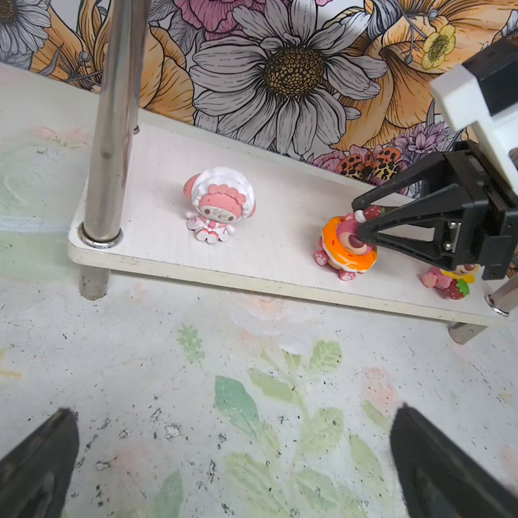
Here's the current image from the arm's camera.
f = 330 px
Query: Camera distance of the orange-rimmed toy at pixel x=342, y=246?
[a] 0.297 metres [b] 0.200 metres
Result: a
Query: Based on this wrist cam shot, is the white-rimmed toy at pixel x=220, y=206 left of where the TCP is now?
[a] No [b] Yes
Result: b
Query: how far do the fingers have to go forward to get to the white-rimmed toy at pixel x=220, y=206
[a] 0.175 metres [b] 0.117 metres [c] 0.079 metres
Result: a
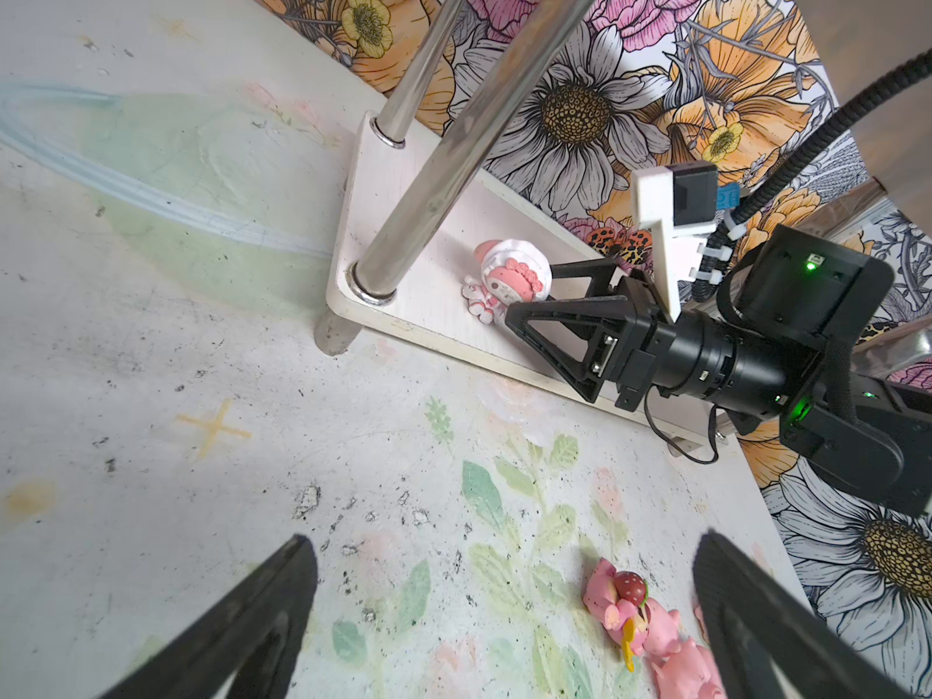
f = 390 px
Query: Camera distance of the white-rimmed toy at pixel x=512, y=281?
[a] 0.485 metres [b] 0.143 metres [c] 0.894 metres [d] 0.263 metres
Result: d
Query: Based on this wrist cam shot, is the yellow-rimmed toy at pixel x=624, y=599 left of where the TCP is now?
[a] Yes [b] No
Result: b
Query: how far do the fingers have to go forward to get to the yellow-rimmed toy at pixel x=624, y=599
[a] 0.115 metres [b] 0.168 metres
Result: a
